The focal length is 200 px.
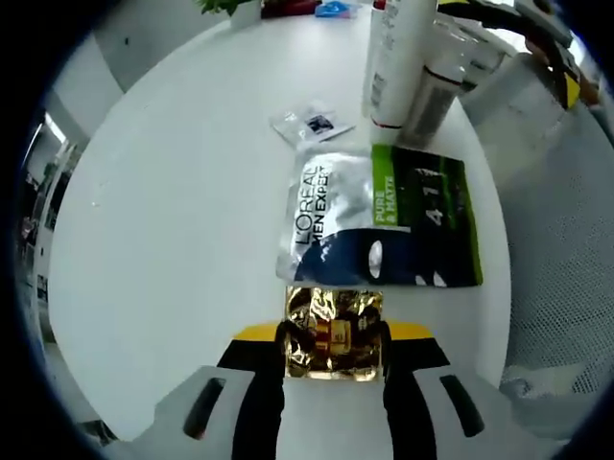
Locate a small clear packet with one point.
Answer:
[311, 124]

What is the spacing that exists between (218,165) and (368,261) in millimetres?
158

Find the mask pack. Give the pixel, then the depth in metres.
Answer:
(382, 227), 0.139 metres

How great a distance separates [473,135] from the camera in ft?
0.587

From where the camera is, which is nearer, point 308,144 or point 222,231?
point 222,231

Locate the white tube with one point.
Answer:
(398,57)

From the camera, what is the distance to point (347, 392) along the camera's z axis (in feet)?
0.352

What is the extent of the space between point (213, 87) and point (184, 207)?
0.225 m

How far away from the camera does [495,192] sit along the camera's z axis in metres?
0.154

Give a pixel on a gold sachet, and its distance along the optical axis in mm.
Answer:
(334, 333), 123 mm

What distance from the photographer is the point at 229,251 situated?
13.9 cm

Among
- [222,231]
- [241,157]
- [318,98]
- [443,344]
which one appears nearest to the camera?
[443,344]

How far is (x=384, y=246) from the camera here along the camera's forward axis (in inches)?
5.33

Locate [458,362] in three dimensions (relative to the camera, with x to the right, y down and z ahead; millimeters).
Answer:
(101, 97, 109)

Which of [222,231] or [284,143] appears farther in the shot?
[284,143]

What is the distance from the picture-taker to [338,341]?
0.121 m

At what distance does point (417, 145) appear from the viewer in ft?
0.530

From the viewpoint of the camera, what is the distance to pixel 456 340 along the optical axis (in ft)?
0.378

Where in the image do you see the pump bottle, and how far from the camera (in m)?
(439,82), 0.093 m

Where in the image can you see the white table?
(174, 211)

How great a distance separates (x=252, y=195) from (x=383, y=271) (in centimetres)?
11.4

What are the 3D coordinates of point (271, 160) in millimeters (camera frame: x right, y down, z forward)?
(-47, -66, 163)

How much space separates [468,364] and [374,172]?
0.575 ft
